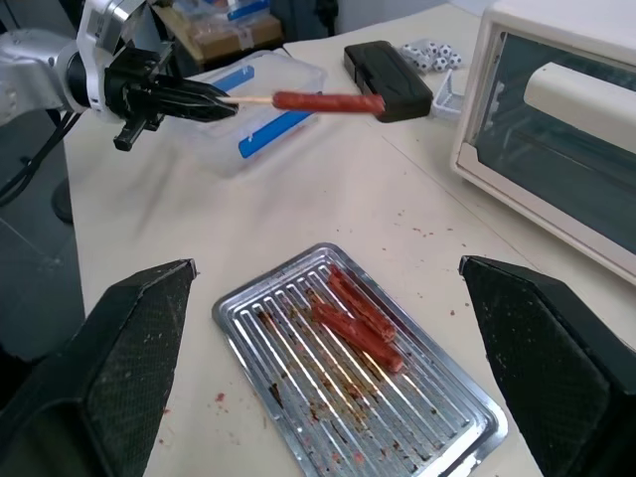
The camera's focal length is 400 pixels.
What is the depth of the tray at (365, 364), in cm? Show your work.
Actual size ≈ 13.8 cm
Opposite edges: (287, 442), (411, 320)
Apparent size = √((411 - 287)² + (442 - 320)²) = 174 px
Distance = focal length · actual size / apparent size = 400 · 13.8 / 174 = 31.7 cm
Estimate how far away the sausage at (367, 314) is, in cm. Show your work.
Actual size ≈ 8.1 cm
Opposite edges: (330, 275), (392, 339)
Apparent size = √((392 - 330)² + (339 - 275)²) = 89 px
Distance = focal length · actual size / apparent size = 400 · 8.1 / 89 = 36.4 cm
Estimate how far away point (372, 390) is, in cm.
30.5
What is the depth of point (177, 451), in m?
0.29
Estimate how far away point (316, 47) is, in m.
0.74
